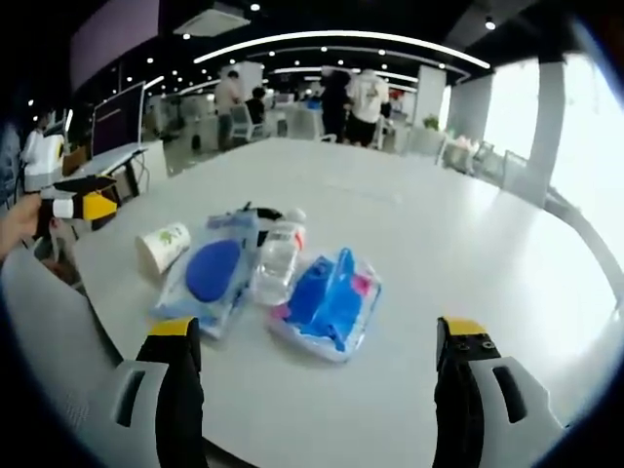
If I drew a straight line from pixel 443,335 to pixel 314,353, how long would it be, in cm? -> 15 centimeters or so.
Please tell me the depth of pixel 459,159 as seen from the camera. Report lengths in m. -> About 2.34 meters.
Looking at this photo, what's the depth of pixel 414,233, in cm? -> 38 centimeters or so.
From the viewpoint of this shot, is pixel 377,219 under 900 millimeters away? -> yes
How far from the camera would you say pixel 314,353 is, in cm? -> Maybe 19 centimeters.
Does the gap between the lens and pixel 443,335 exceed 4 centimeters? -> yes
